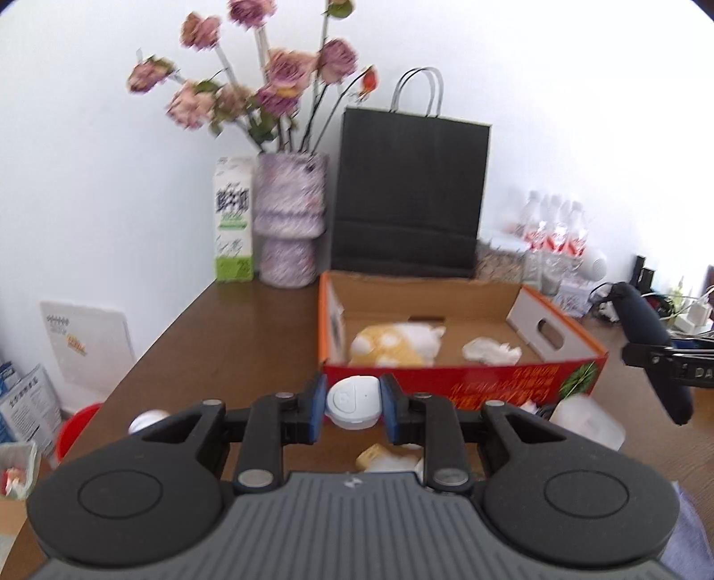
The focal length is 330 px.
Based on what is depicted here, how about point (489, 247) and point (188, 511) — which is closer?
point (188, 511)

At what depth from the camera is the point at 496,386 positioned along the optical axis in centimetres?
29.1

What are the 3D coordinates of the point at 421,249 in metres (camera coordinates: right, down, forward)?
(0.117, -0.087, 0.569)

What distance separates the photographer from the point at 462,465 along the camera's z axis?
64mm

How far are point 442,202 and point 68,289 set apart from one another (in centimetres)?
103.0

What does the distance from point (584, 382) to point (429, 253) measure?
343 millimetres

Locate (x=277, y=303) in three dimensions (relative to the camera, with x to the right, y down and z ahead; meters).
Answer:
(-0.126, 0.007, 0.533)

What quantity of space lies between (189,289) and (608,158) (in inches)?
42.02

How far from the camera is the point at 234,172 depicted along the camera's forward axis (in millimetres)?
536

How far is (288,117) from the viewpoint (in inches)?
17.64

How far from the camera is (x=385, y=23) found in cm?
49.3

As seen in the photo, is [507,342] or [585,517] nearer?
[585,517]

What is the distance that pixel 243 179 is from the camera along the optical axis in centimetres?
54.0

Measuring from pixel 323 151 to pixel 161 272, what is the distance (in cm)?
47.2

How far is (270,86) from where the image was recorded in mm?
381

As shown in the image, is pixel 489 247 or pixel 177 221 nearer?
pixel 489 247

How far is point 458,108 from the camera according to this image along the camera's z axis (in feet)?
1.853

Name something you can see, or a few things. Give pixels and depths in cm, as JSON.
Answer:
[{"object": "small white round case", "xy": [353, 402], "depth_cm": 12.4}, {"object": "wooden table", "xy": [232, 330], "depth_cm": 44.3}, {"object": "yellow-and-white plush toy", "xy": [388, 345], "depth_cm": 33.3}, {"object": "crumpled white tissue", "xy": [491, 349], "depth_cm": 38.2}, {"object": "red cardboard box", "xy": [464, 383], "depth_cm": 28.5}]
